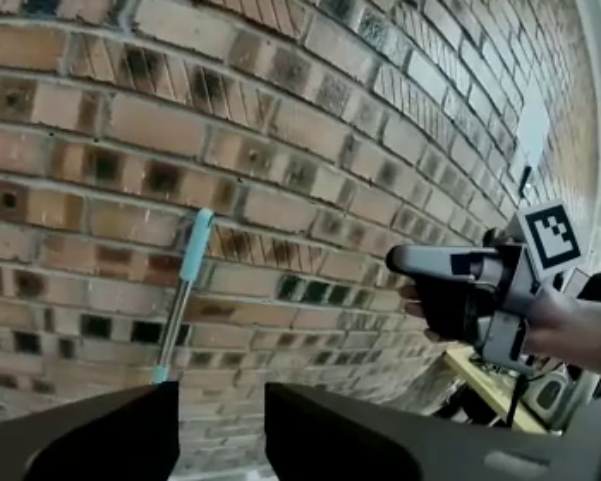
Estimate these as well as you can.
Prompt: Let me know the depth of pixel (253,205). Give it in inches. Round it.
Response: 14 inches

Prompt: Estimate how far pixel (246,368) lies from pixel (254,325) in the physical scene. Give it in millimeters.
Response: 123 millimeters

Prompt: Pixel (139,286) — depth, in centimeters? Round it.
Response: 31 centimeters

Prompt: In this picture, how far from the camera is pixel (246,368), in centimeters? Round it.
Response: 49 centimeters

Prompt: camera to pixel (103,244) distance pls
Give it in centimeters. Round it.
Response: 26 centimeters

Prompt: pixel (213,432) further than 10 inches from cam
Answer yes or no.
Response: Yes

